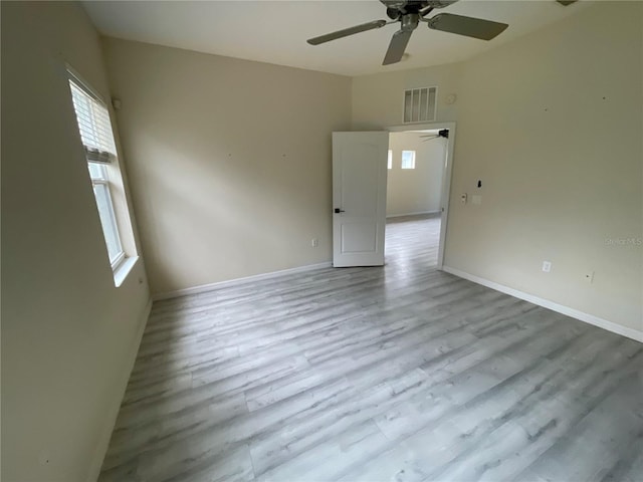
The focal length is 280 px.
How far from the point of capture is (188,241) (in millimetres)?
3314

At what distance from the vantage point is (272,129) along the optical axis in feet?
11.5

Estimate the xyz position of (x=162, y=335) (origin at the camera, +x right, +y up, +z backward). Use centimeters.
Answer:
(-149, -89, -258)

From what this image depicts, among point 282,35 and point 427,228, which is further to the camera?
point 427,228

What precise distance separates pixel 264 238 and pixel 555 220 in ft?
10.7

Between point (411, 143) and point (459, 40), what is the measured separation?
554 cm

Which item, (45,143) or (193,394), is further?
(193,394)

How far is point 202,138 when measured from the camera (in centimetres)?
313

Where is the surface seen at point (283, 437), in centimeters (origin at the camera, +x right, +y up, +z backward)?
(-22, -112, -158)

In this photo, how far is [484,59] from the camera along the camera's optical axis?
3.12 meters

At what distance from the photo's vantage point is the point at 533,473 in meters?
1.35

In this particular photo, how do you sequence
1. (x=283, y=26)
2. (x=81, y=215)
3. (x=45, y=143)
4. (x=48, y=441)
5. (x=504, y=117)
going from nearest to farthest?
(x=48, y=441)
(x=45, y=143)
(x=81, y=215)
(x=283, y=26)
(x=504, y=117)

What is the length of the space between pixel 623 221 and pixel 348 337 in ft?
8.30

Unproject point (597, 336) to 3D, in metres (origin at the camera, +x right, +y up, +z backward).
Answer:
(2.41, -0.84, -2.41)

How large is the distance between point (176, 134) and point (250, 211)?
3.85 feet

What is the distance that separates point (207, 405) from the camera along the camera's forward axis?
5.93 ft

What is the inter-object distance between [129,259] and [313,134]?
2.68 metres

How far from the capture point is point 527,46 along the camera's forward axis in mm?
2732

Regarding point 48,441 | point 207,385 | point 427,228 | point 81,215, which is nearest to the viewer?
point 48,441

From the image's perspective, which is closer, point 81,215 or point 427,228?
point 81,215

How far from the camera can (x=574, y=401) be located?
1757 mm

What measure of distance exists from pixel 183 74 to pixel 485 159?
3.53m

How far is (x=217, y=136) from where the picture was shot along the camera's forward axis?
3.20 metres
